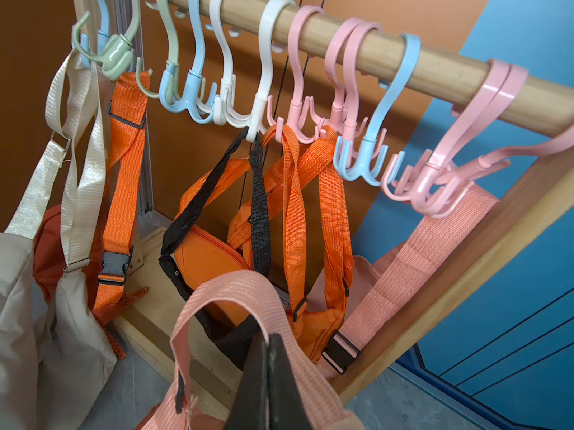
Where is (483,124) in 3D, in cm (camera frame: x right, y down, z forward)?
(14.1, -6.1, 18.5)

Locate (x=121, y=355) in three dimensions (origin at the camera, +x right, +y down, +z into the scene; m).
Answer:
(-0.323, 0.254, 0.448)

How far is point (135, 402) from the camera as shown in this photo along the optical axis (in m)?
0.41

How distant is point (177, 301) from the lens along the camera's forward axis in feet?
1.84

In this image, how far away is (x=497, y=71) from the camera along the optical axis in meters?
0.17

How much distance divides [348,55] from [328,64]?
1.8 cm

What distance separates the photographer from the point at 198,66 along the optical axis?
0.26 m

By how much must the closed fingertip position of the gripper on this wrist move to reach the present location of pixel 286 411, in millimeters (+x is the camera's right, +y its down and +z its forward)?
(7, -3, -35)

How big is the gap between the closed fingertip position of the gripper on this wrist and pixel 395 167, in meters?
0.17

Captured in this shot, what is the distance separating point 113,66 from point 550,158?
1.342ft

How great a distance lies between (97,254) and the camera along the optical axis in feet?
1.28

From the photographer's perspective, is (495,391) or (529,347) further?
(495,391)

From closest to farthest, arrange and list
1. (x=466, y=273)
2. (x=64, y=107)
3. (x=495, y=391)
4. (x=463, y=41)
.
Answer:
1. (x=466, y=273)
2. (x=64, y=107)
3. (x=463, y=41)
4. (x=495, y=391)

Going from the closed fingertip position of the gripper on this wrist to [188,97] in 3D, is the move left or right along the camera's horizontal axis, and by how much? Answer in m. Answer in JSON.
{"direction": "left", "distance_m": 0.107}

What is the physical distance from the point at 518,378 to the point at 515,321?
147mm

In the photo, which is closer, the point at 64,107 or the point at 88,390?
the point at 64,107

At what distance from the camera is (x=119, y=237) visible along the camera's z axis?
1.174 feet

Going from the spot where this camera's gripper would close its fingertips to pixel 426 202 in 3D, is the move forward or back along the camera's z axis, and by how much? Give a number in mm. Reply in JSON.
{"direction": "forward", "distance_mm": 116}

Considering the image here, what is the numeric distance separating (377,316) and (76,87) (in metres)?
0.48

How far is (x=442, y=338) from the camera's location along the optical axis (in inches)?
22.38

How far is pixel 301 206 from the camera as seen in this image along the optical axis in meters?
0.27

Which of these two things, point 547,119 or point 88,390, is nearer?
point 547,119

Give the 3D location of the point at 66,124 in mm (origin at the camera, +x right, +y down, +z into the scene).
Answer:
(-298, -114, 300)

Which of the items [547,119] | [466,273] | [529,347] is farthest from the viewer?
[529,347]

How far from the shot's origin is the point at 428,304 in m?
0.26

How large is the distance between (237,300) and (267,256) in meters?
0.20

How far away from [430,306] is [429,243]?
0.195 feet
